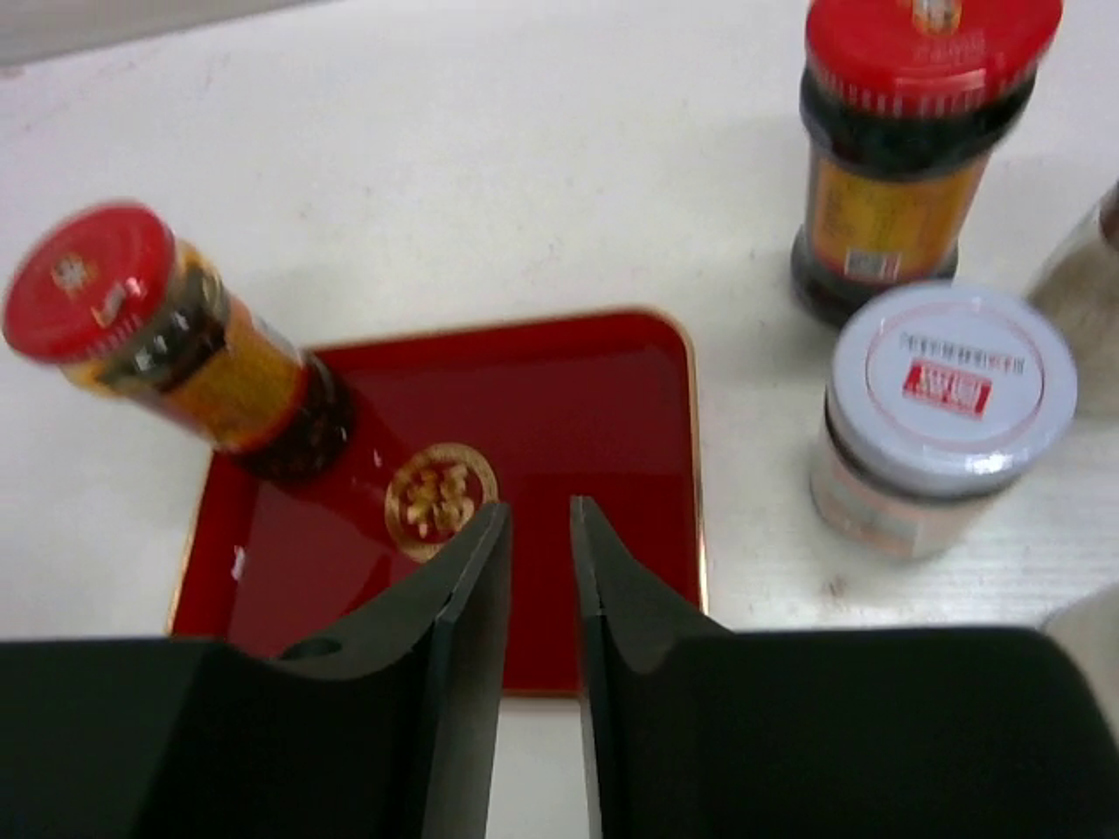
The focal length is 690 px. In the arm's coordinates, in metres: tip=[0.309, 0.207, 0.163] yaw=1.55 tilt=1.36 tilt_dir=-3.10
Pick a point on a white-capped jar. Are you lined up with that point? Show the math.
White-capped jar: at (953, 380)
Going straight down, the gripper lands at: (649, 633)
Offset right in the image ≈ 0.103 m
Offset up in the image ≈ 0.045 m
Image right, in the arm's axes = (cos(yaw), sin(yaw)) = (cos(1.55), sin(1.55)) = (0.021, 1.000)
Image up, in the arm's axes = (-sin(yaw), cos(yaw)) = (-1.000, 0.021)
Move = offset right * image right + offset up * image up = 0.103 * (0.021, 1.000) + 0.045 * (-1.000, 0.021) = (-0.043, 0.104) m
New position = tip + move = (0.309, 0.207) + (-0.043, 0.104) = (0.266, 0.311) m
Distance to move = sqrt((-0.043)^2 + 0.104^2) = 0.113 m
Lined up (within 0.02 m)? 0.113 >= 0.02, so no
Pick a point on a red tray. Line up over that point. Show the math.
Red tray: at (546, 411)
Going straight down, the gripper lands at: (649, 633)
Offset right in the image ≈ -0.041 m
Offset up in the image ≈ 0.102 m
Image right, in the arm's axes = (cos(yaw), sin(yaw)) = (cos(1.55), sin(1.55)) = (0.021, 1.000)
Image up, in the arm's axes = (-sin(yaw), cos(yaw)) = (-1.000, 0.021)
Move = offset right * image right + offset up * image up = -0.041 * (0.021, 1.000) + 0.102 * (-1.000, 0.021) = (-0.103, -0.039) m
New position = tip + move = (0.309, 0.207) + (-0.103, -0.039) = (0.206, 0.168) m
Distance to move = sqrt((-0.103)^2 + (-0.039)^2) = 0.110 m
Lined up to begin with (within 0.02 m)? 0.110 >= 0.02, so no
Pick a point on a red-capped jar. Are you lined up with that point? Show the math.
Red-capped jar: at (114, 301)
Going straight down, the gripper lands at: (649, 633)
Offset right in the image ≈ -0.146 m
Offset up in the image ≈ 0.088 m
Image right, in the arm's axes = (cos(yaw), sin(yaw)) = (cos(1.55), sin(1.55)) = (0.021, 1.000)
Image up, in the arm's axes = (-sin(yaw), cos(yaw)) = (-1.000, 0.021)
Move = offset right * image right + offset up * image up = -0.146 * (0.021, 1.000) + 0.088 * (-1.000, 0.021) = (-0.091, -0.144) m
New position = tip + move = (0.309, 0.207) + (-0.091, -0.144) = (0.218, 0.063) m
Distance to move = sqrt((-0.091)^2 + (-0.144)^2) = 0.170 m
Lined up (within 0.02 m)? 0.170 >= 0.02, so no
